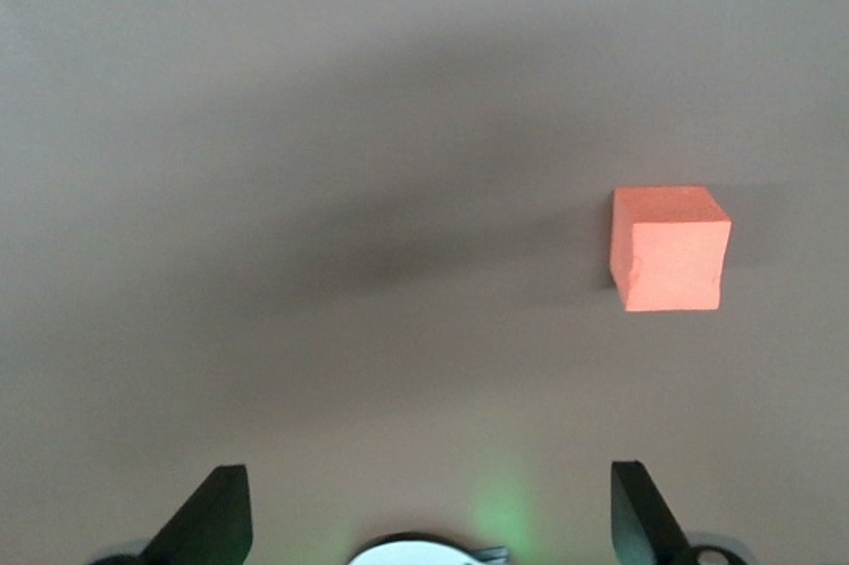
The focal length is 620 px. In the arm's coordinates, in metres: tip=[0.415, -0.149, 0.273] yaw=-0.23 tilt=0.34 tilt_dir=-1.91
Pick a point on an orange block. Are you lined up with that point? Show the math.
Orange block: at (670, 230)
Spot straight below the gripper: (466, 159)
Gap right in the image ≈ 0.123 m
Gap up in the image ≈ -0.025 m
Image right, in the arm's axes = (cos(yaw), sin(yaw)) = (cos(-0.23), sin(-0.23)) = (0.974, -0.228)
Image up, in the arm's axes = (-sin(yaw), cos(yaw)) = (0.228, 0.974)
Move = gap right · image right + gap up · image up = 0.123 · (0.974, -0.228) + (-0.025) · (0.228, 0.974) = (0.114, -0.052) m
New position = tip + move = (0.415, -0.149) + (0.114, -0.052) = (0.529, -0.201) m
Distance to move = √(0.114² + (-0.052)²) = 0.125 m
Lined up (within 0.02 m)? 0.125 ≥ 0.02, so no
